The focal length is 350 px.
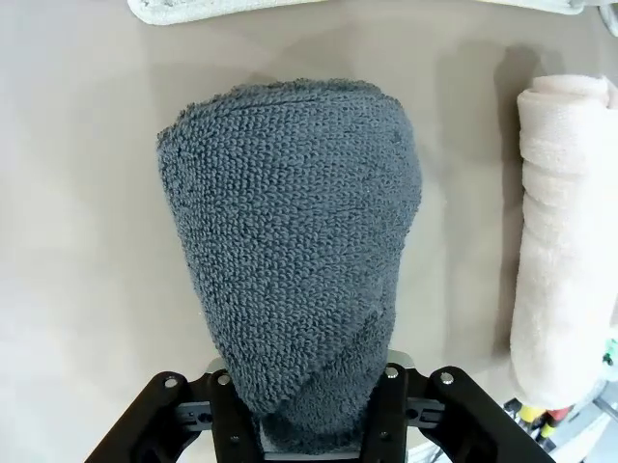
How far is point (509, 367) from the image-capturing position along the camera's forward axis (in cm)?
24.6

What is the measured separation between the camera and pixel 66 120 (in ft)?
0.411

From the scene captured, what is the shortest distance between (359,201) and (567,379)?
20.3 cm

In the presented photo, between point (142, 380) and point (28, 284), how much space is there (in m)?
0.084

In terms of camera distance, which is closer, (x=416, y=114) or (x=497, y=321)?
(x=416, y=114)

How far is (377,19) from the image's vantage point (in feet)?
0.470

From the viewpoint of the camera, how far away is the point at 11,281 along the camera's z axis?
0.138 m

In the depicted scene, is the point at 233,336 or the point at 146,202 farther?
the point at 146,202

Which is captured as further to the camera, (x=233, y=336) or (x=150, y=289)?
(x=150, y=289)

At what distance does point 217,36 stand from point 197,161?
87 mm

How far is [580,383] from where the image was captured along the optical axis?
17.1 centimetres

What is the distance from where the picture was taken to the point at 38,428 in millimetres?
167

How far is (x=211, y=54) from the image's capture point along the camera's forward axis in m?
0.133

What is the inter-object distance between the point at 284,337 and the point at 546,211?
0.502 feet

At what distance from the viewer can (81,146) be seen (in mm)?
131

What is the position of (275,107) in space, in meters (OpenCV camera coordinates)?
(-0.008, -0.030, 0.078)

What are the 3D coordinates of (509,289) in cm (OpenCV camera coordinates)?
(14.0, 3.7, 21.4)

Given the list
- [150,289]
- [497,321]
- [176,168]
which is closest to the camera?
[176,168]

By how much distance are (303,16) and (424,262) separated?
14.3cm

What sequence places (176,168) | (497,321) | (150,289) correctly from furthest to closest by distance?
(497,321) > (150,289) > (176,168)

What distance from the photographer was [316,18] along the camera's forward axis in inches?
5.43

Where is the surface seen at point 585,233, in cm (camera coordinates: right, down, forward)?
(14.4, -0.2, 14.2)
